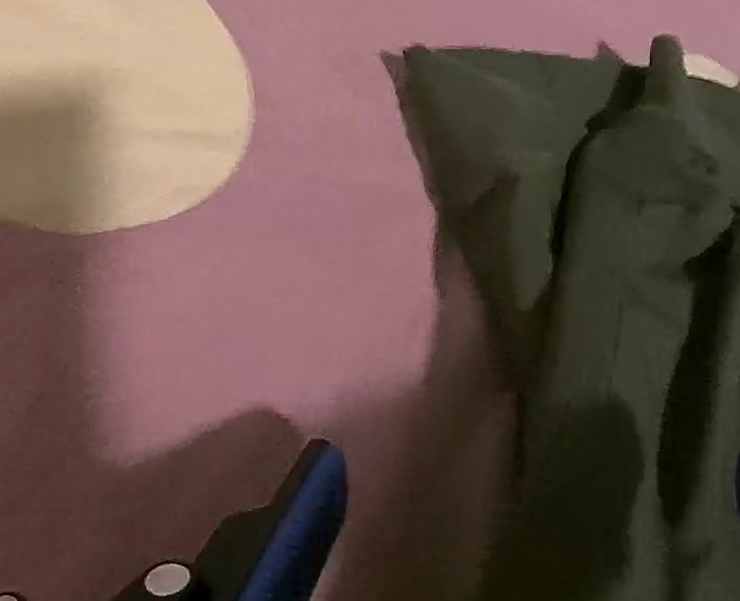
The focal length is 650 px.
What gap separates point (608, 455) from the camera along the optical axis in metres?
0.132

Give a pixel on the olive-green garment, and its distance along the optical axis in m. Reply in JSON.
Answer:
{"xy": [703, 418], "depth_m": 0.135}

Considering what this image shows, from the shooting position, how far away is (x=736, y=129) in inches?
9.08

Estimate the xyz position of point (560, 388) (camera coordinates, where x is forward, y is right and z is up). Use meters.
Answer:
(0.141, 0.043, -0.020)

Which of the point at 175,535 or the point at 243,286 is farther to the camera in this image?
the point at 243,286

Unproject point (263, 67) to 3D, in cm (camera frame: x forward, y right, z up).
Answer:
(16.7, -3.2, 6.2)

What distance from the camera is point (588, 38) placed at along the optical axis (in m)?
0.235

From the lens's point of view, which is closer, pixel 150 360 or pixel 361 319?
pixel 150 360

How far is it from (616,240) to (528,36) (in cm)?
9.7

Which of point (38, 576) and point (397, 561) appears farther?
point (397, 561)

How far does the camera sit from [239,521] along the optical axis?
0.305 feet

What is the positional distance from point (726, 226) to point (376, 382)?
0.123 m

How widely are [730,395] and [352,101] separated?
0.420 feet

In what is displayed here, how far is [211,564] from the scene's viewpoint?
0.084m

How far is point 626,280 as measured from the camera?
0.522ft

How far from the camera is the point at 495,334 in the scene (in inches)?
6.41

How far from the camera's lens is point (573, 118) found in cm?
19.7

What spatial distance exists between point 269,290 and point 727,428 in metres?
0.113
